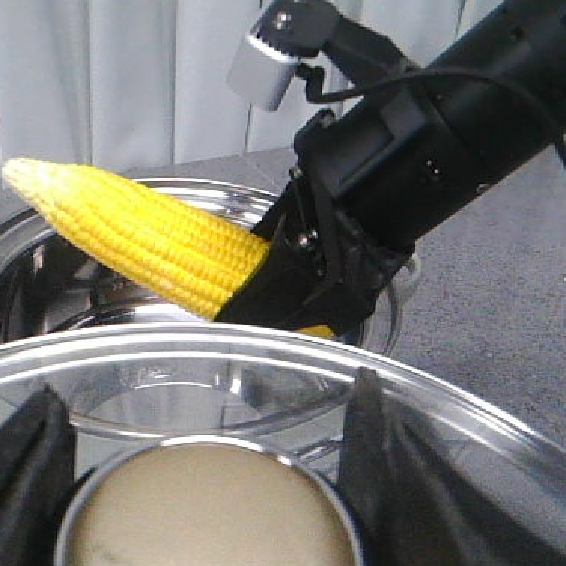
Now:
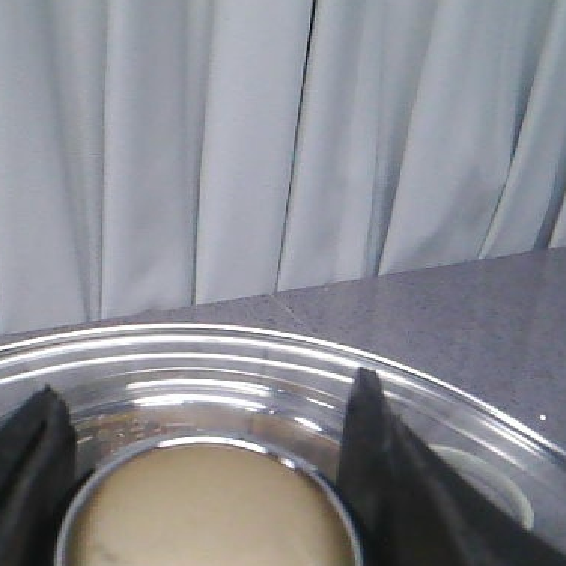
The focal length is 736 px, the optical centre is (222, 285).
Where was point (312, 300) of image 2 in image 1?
[277, 159]
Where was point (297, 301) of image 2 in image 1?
[264, 160]
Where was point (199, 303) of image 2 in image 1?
[177, 162]
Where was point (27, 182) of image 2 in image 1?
[24, 50]
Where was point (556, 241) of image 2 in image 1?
hidden
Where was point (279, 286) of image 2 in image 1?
[248, 147]
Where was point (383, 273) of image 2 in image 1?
hidden
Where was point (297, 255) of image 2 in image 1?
[263, 119]
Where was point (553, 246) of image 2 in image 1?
hidden
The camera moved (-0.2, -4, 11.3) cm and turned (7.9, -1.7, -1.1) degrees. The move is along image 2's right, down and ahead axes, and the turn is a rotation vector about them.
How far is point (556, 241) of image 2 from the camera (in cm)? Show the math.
Match in image 1: hidden, so can't triangulate
Depth ≈ 91.5 cm
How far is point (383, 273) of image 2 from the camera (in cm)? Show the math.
Match in image 1: hidden, so can't triangulate
Depth ≈ 82.3 cm
